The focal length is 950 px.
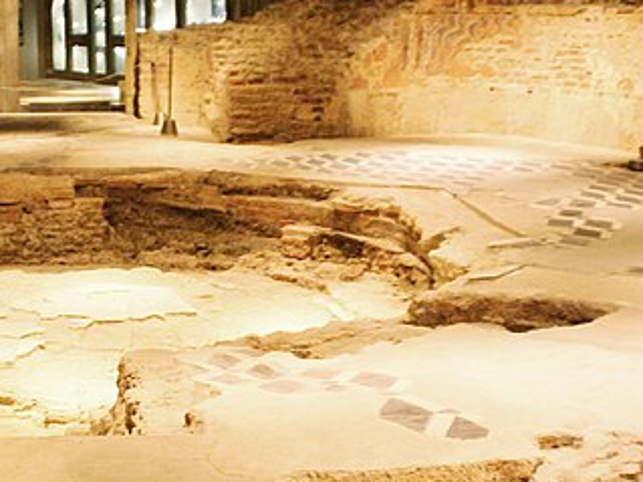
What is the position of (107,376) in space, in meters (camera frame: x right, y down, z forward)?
(-1.70, 1.07, 7.40)

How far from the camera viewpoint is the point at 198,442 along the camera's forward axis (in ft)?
12.4

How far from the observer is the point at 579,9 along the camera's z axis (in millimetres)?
14150

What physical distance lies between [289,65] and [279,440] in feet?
35.9

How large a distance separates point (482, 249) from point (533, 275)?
1079 mm

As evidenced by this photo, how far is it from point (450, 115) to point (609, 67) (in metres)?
2.44

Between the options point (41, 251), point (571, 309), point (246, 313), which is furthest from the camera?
point (41, 251)

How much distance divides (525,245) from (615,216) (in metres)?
1.55

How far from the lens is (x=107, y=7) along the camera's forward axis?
86.9ft

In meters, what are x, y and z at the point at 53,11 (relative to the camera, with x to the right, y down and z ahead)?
(-8.41, -7.22, 29.31)

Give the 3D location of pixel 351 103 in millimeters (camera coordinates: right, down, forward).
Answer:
(415, -2068, 14773)

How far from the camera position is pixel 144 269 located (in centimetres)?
1076

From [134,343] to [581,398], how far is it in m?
4.60

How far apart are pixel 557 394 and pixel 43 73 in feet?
90.7

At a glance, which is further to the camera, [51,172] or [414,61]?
[414,61]

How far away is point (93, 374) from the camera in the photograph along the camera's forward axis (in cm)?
743

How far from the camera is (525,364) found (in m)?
5.02

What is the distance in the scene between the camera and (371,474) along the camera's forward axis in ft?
12.0

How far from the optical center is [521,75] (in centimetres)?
1500

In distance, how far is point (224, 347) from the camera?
17.3 ft

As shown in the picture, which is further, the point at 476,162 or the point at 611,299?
the point at 476,162

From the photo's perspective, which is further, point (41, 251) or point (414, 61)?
point (414, 61)

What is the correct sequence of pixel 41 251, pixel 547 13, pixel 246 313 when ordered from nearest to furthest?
pixel 246 313 < pixel 41 251 < pixel 547 13
